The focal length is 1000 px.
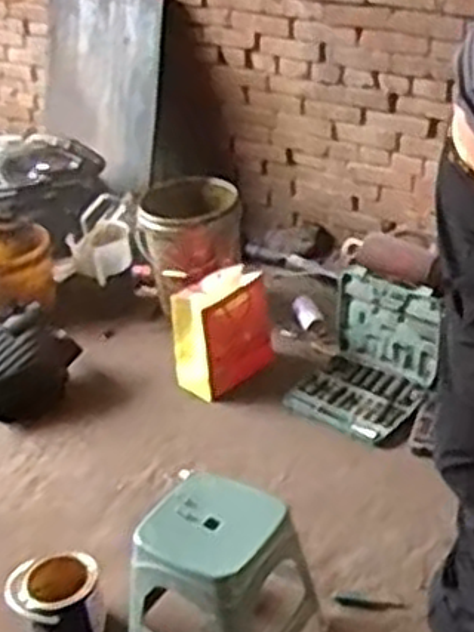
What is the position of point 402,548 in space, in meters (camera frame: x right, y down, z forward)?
(0.363, 0.511, 2.189)

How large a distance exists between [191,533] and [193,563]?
0.254ft

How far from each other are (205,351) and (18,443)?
1.792 ft

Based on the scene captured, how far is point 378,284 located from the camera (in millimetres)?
2717

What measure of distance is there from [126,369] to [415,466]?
2.845 ft

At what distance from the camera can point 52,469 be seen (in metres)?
2.535

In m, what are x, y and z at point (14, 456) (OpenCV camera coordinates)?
(-0.571, 0.362, 2.585)

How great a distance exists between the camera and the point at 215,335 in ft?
8.545

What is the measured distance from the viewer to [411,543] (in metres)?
2.208

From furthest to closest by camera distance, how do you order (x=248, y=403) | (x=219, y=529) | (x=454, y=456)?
(x=248, y=403) > (x=219, y=529) > (x=454, y=456)

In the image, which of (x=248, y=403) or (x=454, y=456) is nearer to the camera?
(x=454, y=456)

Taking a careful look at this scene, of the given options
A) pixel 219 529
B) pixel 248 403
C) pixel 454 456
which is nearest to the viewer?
pixel 454 456

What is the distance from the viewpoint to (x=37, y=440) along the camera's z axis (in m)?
2.600

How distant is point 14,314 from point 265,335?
72.0 cm

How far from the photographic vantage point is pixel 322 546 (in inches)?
87.09

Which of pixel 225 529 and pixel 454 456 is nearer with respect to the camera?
pixel 454 456

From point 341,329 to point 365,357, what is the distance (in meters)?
0.127

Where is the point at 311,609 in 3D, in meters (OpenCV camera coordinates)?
(0.148, 0.578, 1.971)

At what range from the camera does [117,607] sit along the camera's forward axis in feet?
6.973

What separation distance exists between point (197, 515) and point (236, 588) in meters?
0.161

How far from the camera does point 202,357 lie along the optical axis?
2.756 metres

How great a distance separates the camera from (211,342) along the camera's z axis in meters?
2.610
